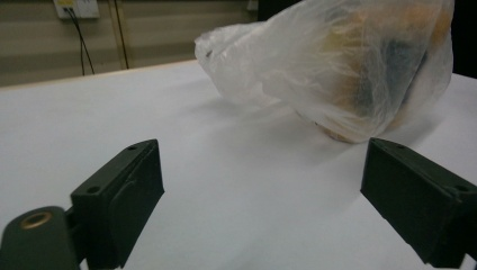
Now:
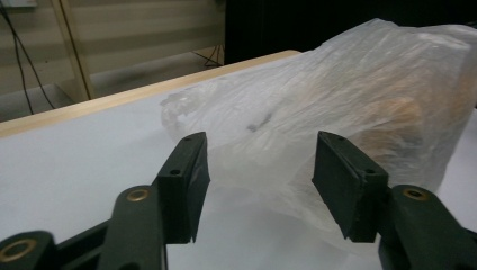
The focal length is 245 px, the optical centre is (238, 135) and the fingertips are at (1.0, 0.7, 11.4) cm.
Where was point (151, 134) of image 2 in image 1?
[189, 81]
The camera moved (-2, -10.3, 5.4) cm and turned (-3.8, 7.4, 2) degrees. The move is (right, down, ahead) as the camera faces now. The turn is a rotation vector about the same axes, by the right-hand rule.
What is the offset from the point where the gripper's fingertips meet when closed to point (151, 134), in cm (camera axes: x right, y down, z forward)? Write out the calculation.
In image 1: (189, 81)
Lens distortion: small
Without the rotation = (189, 81) rotated by (3.8, -7.4, -2) degrees = (152, 64)
Shift in y = 64 − 134 = -70 px
Pixels from centre = 64 − 135 = -71 px
Depth = (focal length × move down − pixels from centre × move ahead) ÷ shift = (245 × (-10.3) − (-71) × 5.4) ÷ (-70) = (-2523.5 − (-383.4)) ÷ (-70) = -2140.1 ÷ (-70) = 30.6 cm
Right of the camera = (x − centre x) × depth ÷ focal length = (151 − 238) × 30.6 ÷ 245 = -10.9 cm
Down from the camera = (y − centre y) × depth ÷ focal length = (134 − 135) × 30.6 ÷ 245 = -0.1 cm
Offset = (right, down, depth) − fingertips = (-10.9, -0.1, 30.6) − (1.0, 0.7, 11.4) = (-11.9, -0.8, 19.2) cm
Would the fingertips close on that exact spot? no
